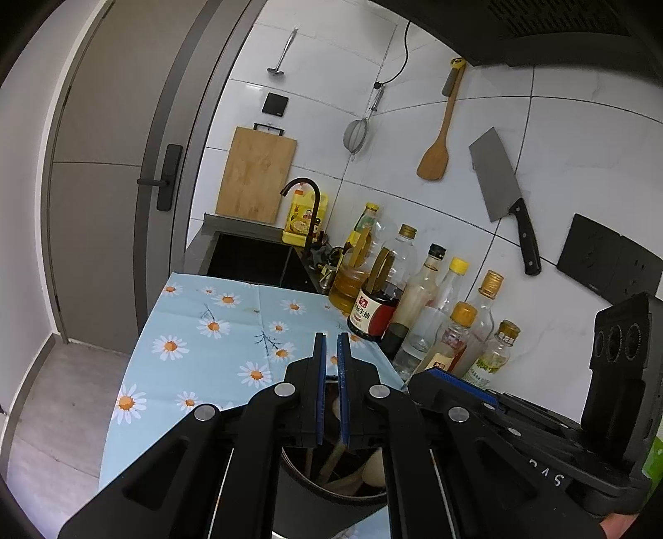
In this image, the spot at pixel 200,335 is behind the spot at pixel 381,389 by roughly 313mm.
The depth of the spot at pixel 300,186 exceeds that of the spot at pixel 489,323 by 662mm.
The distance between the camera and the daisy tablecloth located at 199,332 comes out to 398mm.
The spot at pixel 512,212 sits 335mm from the camera.
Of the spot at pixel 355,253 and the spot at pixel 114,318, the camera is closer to the spot at pixel 355,253.
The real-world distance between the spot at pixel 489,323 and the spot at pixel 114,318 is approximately 1563mm.
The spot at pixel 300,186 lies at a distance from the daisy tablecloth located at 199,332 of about 766mm.
